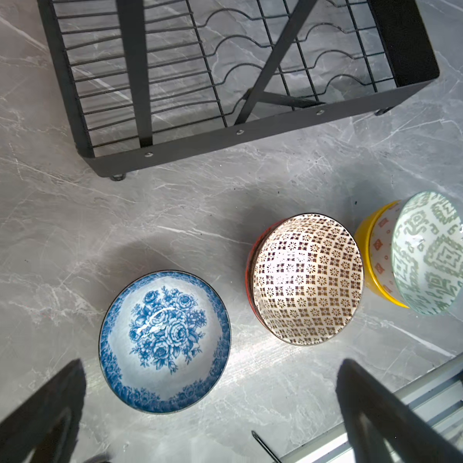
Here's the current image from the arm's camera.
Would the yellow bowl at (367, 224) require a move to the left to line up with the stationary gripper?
yes

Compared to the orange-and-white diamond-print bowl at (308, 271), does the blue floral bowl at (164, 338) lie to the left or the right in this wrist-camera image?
left

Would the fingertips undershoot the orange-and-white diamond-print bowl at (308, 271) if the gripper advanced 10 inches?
no

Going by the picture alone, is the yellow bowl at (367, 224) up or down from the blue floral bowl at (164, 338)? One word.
up

